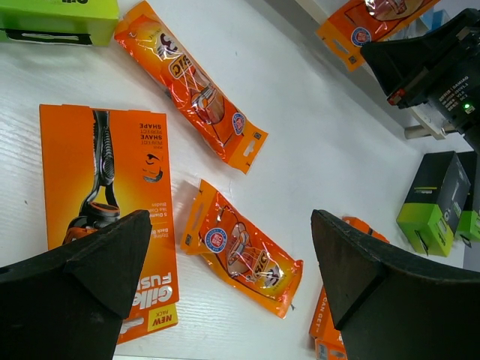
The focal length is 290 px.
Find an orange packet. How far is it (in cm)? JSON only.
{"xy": [227, 130], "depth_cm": 30.7}
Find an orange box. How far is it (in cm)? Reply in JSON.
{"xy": [125, 142], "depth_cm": 25.0}
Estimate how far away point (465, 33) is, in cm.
26.1
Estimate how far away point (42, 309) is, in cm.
7.0
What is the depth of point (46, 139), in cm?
21.9
